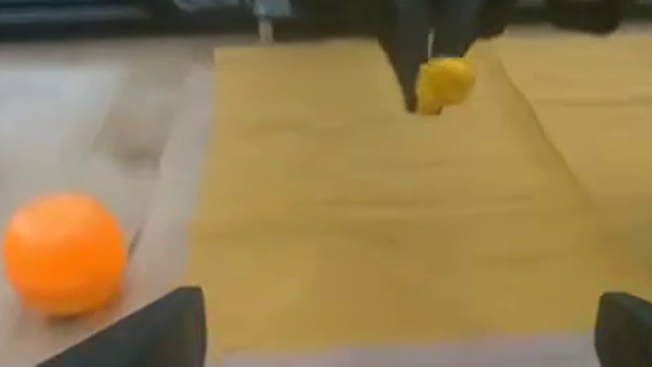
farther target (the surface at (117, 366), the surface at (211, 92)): the surface at (211, 92)
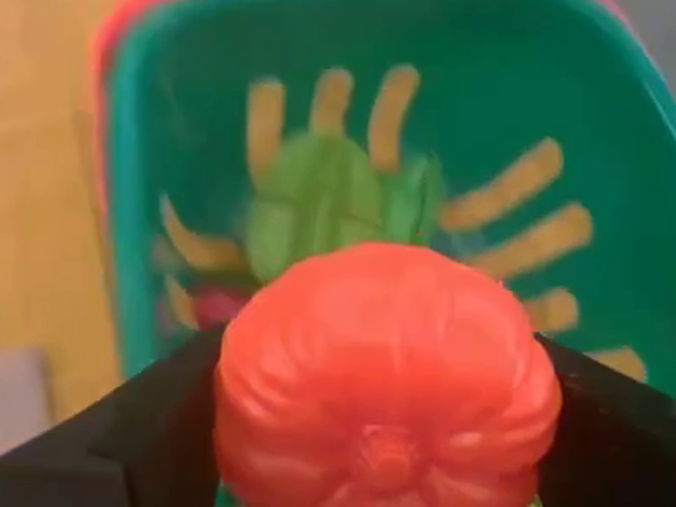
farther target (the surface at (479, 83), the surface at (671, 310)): the surface at (479, 83)
